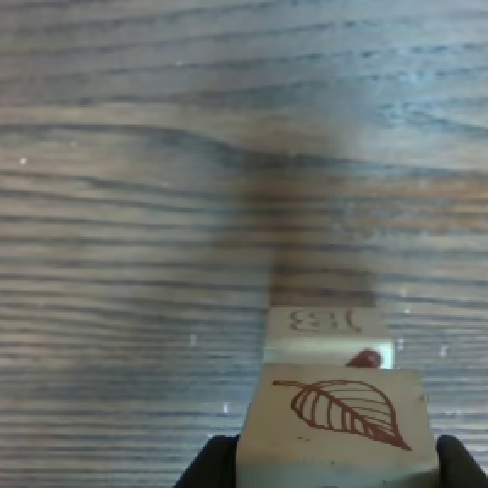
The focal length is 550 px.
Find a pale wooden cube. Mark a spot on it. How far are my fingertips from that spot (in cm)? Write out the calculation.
Where the fingertips would meet: pixel (315, 470), depth ≈ 9.5 cm
Pale wooden cube: pixel (336, 453), depth ≈ 8.1 cm
Forward = object depth - fingertip depth = 8.1 - 9.5 = -1.4 cm
Right of the fingertips ≈ 0.3 cm
Down from the fingertips ≈ -0.8 cm
Distance = √(forward² + right² + down²) = √((-1.4)² + 0.3² + (-0.8)²) = 1.6 cm
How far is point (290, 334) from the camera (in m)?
0.132
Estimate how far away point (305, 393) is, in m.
0.097
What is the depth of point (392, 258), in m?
0.153
